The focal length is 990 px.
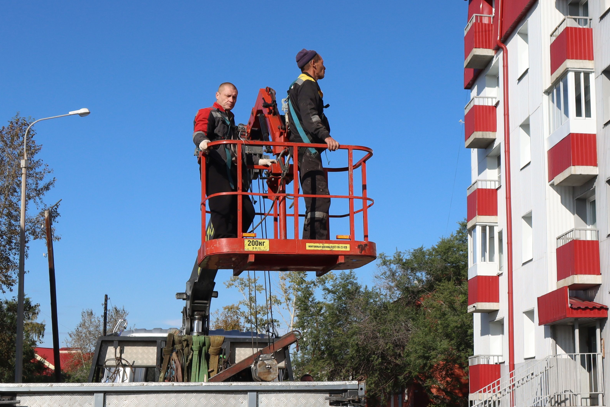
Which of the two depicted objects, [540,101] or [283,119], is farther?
[540,101]

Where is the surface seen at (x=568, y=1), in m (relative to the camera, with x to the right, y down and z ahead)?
(7.24, -5.56, 26.86)

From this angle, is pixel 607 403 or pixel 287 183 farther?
pixel 607 403

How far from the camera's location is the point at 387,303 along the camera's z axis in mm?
57721

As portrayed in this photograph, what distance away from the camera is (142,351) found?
10.8 m

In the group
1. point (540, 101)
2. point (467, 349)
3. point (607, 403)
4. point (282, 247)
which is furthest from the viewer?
point (467, 349)

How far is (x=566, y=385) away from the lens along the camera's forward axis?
2479 cm

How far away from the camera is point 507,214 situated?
3050 cm

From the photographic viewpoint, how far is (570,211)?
84.4ft

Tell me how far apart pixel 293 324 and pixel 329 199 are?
49.7 m

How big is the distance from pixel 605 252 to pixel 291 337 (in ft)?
52.5

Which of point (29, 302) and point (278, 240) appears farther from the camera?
point (29, 302)

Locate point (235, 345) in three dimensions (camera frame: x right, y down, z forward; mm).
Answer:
(-707, 1464, 10348)

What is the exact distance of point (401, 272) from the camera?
59732 millimetres

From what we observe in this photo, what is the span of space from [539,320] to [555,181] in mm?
3686

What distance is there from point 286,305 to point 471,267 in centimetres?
2743

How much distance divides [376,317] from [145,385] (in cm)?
4971

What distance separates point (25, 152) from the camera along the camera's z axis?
27.9 m

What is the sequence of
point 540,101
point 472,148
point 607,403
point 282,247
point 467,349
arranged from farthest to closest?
point 467,349, point 472,148, point 540,101, point 607,403, point 282,247

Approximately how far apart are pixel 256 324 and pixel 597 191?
45.9 feet

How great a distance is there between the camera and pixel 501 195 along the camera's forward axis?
103 feet

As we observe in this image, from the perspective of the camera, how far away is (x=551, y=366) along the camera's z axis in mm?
25312

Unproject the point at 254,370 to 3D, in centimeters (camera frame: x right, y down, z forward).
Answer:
(-41, 140, 834)
